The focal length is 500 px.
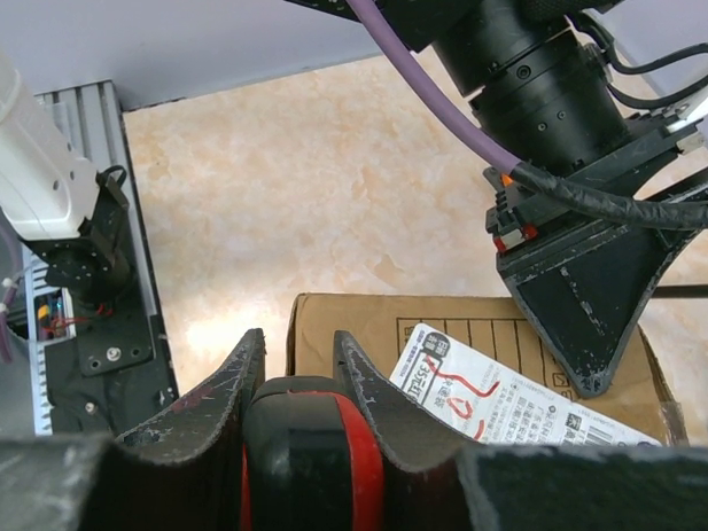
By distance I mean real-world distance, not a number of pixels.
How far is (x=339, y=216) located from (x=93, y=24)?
38.3cm

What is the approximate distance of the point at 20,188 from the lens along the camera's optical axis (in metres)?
0.328

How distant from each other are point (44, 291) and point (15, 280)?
36mm

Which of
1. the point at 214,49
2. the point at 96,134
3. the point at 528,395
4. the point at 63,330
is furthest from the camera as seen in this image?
the point at 214,49

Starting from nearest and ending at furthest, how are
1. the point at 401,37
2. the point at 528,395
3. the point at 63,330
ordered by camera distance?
the point at 401,37 → the point at 528,395 → the point at 63,330

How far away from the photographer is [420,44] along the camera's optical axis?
0.719 feet

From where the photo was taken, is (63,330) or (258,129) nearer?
(63,330)

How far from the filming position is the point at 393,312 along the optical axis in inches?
10.10

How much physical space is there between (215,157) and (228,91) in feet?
0.388

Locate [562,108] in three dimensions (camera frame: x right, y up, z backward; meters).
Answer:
(0.092, 0.070, -0.227)

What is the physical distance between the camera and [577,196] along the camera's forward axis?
7.51 inches

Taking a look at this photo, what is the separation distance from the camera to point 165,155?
604mm

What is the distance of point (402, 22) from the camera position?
209 mm

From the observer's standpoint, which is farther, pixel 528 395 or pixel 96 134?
pixel 96 134

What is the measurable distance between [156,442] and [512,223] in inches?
7.78

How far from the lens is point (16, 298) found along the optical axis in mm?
496

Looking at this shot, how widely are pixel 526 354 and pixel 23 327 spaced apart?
483 millimetres

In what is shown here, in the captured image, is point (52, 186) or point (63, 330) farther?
point (63, 330)

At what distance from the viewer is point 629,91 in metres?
0.715

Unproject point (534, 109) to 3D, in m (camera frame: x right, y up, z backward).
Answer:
(0.080, 0.070, -0.229)

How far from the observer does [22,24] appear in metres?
0.547

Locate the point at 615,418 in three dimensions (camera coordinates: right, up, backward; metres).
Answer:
(0.126, -0.074, -0.247)

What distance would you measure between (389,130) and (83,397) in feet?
1.539
